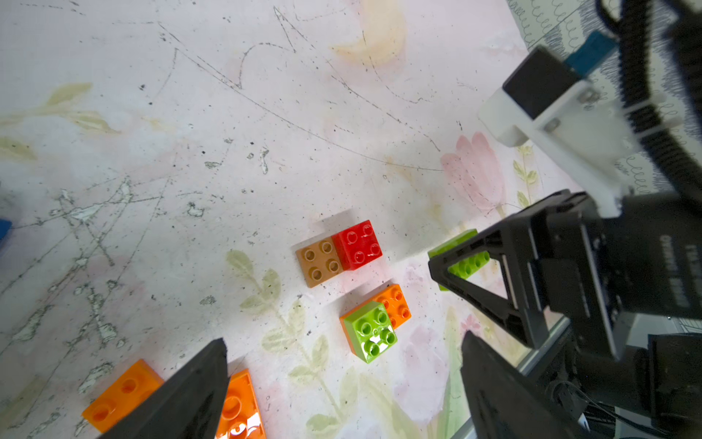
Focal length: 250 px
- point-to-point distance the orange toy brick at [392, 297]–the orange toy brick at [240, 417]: 5.6 in
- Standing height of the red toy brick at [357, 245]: 1.3 in
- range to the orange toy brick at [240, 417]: 6.5 in
